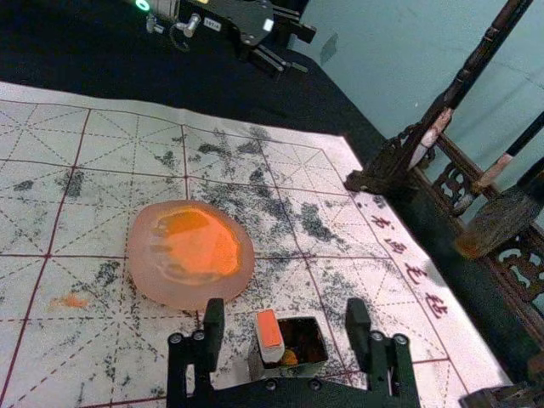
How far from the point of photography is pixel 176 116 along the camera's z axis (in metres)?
0.411

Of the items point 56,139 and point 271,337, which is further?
point 56,139

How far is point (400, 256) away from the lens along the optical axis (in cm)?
34.5

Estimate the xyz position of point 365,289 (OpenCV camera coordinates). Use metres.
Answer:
(0.084, 0.075, 0.295)

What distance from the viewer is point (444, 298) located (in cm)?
31.7

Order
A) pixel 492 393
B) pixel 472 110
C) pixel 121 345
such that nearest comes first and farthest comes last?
pixel 121 345 < pixel 492 393 < pixel 472 110

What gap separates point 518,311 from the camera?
0.833 feet

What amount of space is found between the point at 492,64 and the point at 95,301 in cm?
50.9

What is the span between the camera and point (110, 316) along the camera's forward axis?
0.689 feet

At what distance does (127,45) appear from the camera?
53.1cm

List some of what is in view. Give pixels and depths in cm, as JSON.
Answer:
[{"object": "small orange-ended block", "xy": [269, 336], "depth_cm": 15.5}]

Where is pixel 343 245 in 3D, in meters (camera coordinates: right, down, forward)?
(0.074, 0.041, 0.334)

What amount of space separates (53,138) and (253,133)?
0.749 feet

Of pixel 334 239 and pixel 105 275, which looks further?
pixel 334 239

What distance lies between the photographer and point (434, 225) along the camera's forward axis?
0.413 m

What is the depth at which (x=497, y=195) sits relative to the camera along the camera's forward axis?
260 mm

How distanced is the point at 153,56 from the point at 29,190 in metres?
0.350

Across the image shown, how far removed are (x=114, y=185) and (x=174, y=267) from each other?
0.108m
